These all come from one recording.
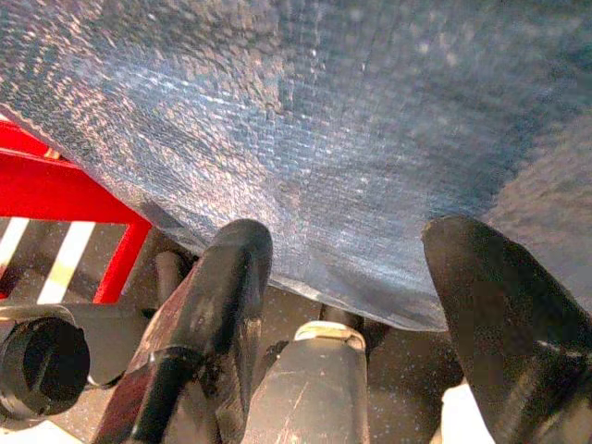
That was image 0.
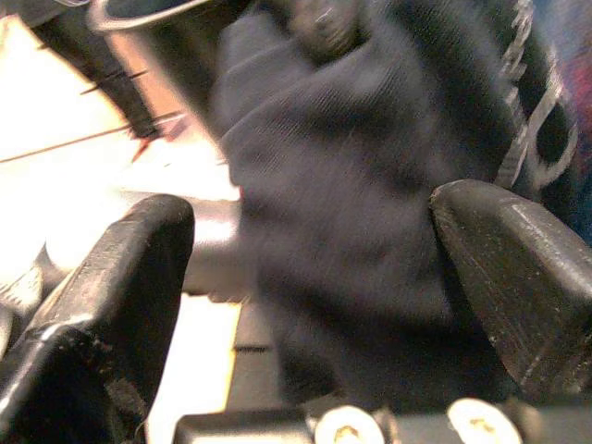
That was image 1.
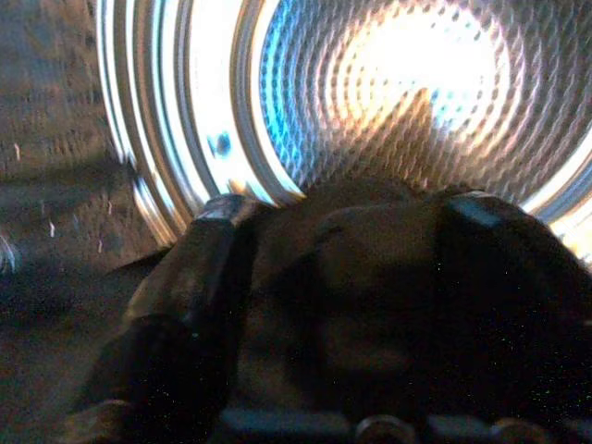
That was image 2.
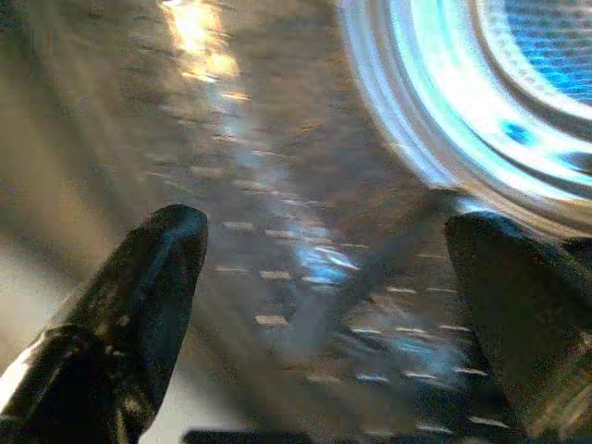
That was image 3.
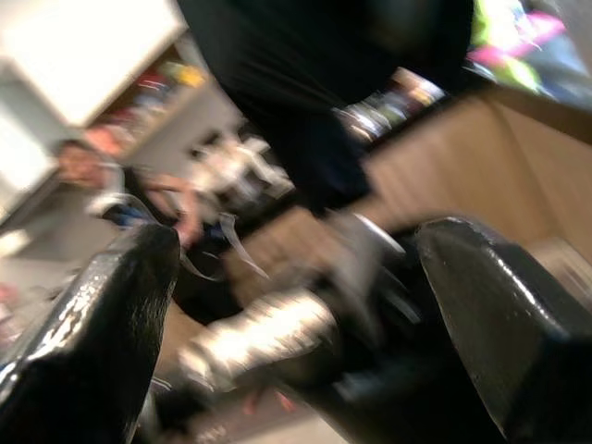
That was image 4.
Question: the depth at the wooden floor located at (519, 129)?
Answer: ~89.6 centimetres

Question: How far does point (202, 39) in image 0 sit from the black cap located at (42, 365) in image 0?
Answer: ~36.7 centimetres

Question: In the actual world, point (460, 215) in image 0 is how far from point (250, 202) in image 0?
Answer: ~8.1 centimetres

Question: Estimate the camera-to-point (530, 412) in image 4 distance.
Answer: ~6.4 centimetres

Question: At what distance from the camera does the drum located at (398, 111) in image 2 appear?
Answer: ~38.3 centimetres

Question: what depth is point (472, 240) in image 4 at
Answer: ~7.7 centimetres

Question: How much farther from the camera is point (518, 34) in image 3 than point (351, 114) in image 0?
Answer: 36.3 centimetres

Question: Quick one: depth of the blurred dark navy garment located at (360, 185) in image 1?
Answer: ~9.8 centimetres

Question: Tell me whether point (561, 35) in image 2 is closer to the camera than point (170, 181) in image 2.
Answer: Yes

